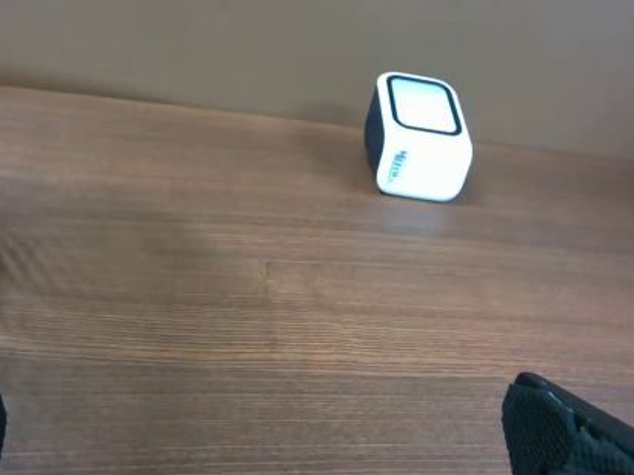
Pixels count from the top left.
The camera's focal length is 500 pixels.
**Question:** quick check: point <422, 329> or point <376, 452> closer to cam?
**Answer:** Looks like point <376, 452>.

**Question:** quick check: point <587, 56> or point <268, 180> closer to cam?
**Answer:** Looks like point <268, 180>.

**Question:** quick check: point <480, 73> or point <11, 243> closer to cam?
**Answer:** Looks like point <11, 243>.

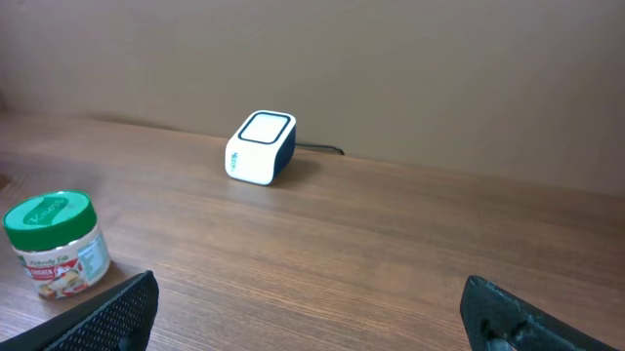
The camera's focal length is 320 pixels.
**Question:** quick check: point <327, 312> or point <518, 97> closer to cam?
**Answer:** Looks like point <327, 312>.

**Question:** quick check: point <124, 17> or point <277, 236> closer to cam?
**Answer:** Looks like point <277, 236>.

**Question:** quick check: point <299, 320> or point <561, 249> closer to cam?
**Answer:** Looks like point <299, 320>.

